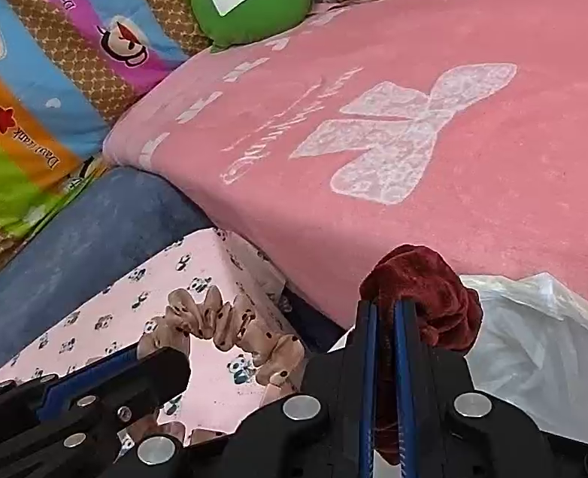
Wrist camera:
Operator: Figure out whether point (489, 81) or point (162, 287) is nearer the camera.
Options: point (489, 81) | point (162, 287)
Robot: point (489, 81)
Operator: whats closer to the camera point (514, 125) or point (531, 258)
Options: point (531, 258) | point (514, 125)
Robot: point (531, 258)
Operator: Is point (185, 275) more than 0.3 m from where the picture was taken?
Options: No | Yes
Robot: Yes
